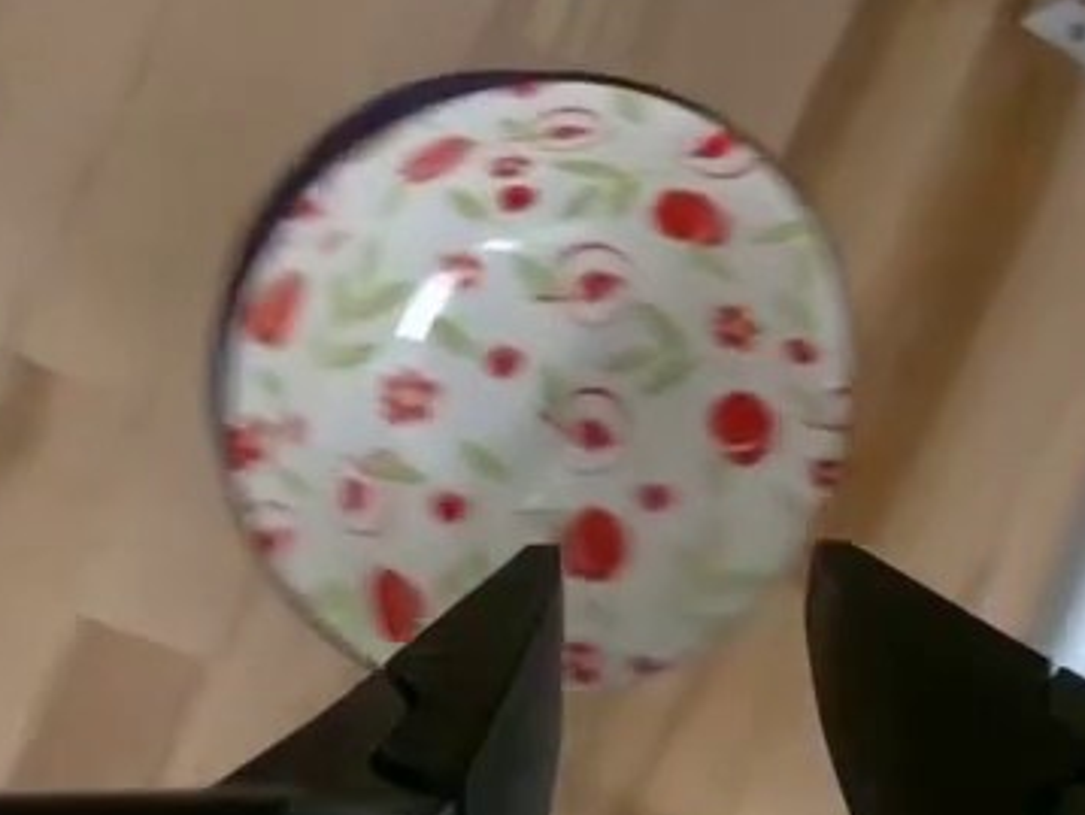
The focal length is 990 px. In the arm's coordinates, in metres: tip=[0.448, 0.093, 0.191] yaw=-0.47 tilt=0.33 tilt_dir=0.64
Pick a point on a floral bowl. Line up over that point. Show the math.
Floral bowl: pixel (534, 362)
Going straight down, the gripper lands at: (564, 459)
Offset right in the image ≈ -0.007 m
Offset up in the image ≈ 0.023 m
Image right, in the arm's axes = (cos(yaw), sin(yaw)) = (cos(-0.47), sin(-0.47)) = (0.892, -0.453)
Image up, in the arm's axes = (-sin(yaw), cos(yaw)) = (0.453, 0.892)
Move = offset right × image right + offset up × image up = -0.007 × (0.892, -0.453) + 0.023 × (0.453, 0.892) = (0.004, 0.024) m
Goal = tip + move = (0.448, 0.093) + (0.004, 0.024) = (0.452, 0.117) m
Length of the move = √(0.004² + 0.024²) = 0.024 m
Lined up already (within 0.02 m)? 0.024 ≥ 0.02, so no
